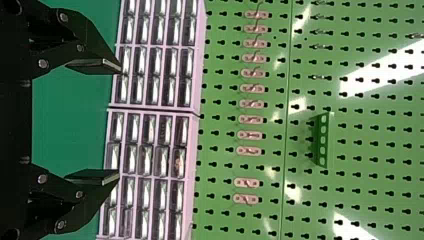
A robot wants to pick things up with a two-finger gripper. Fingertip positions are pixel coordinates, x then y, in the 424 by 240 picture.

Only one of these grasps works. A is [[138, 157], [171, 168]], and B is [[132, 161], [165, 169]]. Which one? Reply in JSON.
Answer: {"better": "A", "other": "finger_hits_object"}

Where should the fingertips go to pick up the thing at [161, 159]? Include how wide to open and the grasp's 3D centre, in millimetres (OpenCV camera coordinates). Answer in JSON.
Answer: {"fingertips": [[139, 159], [171, 164]], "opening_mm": 82, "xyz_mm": [-144, 99, 537]}

